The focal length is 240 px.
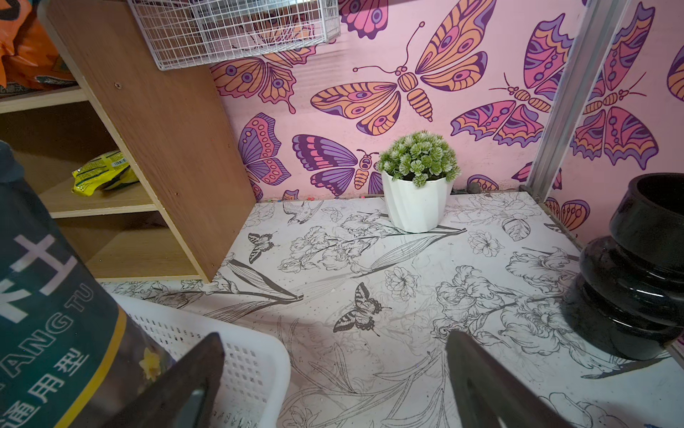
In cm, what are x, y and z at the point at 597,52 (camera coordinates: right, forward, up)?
(44.9, 41.1, 25.1)

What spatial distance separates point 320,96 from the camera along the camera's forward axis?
538 millimetres

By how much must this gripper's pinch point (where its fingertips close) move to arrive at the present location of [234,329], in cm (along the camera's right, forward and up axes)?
(-11.0, 16.3, -6.8)

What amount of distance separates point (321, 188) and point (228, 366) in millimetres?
452

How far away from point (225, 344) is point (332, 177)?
1.475 ft

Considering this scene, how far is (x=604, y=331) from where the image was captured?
0.281 m

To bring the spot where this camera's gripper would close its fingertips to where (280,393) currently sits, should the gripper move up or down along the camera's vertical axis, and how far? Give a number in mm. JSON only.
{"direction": "down", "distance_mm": 95}

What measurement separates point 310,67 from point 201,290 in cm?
46.8

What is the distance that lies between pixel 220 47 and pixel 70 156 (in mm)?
381

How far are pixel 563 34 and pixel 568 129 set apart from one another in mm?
162

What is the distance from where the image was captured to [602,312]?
278 mm

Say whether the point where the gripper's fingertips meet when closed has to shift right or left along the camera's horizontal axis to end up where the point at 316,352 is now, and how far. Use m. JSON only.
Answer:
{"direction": "left", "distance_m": 0.028}

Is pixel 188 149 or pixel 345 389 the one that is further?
pixel 188 149

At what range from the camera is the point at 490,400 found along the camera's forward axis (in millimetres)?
72

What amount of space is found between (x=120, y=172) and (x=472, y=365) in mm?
518

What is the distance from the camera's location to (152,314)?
0.297 metres

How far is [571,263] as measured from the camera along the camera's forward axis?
1.278 feet

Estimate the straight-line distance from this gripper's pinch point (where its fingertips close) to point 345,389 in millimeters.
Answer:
254

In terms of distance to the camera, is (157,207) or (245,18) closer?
(157,207)

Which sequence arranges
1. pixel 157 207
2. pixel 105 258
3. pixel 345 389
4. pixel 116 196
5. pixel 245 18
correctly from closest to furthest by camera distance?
pixel 345 389, pixel 157 207, pixel 116 196, pixel 245 18, pixel 105 258

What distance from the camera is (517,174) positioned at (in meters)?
0.575

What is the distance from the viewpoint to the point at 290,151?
615 mm

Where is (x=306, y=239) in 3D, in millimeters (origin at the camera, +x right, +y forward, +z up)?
(-65, 521, -59)

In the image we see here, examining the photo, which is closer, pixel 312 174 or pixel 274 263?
pixel 274 263

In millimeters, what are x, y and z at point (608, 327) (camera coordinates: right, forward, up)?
(315, 277, -126)

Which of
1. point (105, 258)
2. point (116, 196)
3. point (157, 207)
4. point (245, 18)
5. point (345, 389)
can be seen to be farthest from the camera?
point (105, 258)

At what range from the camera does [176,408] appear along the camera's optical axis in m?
0.068
